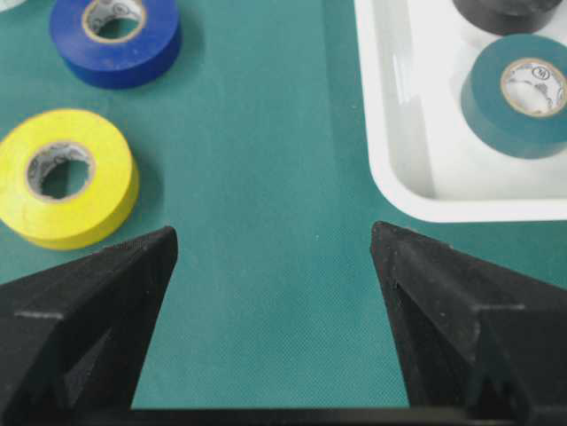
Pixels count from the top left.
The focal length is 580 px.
Prompt: Compute the depth of pixel column 229, row 43 in camera coordinates. Use centimetres.
Response: 35.1 centimetres

Prompt: What depth would a depth sensor at the camera report for pixel column 279, row 286 (centimetres)?
Response: 29.6 centimetres

Prompt: What's the z-distance of pixel column 69, row 119 from the camera (centimetres)?
Response: 31.0 centimetres

Prompt: What distance separates pixel column 279, row 286 from pixel column 19, row 249 (centimetres)?
Response: 13.8 centimetres

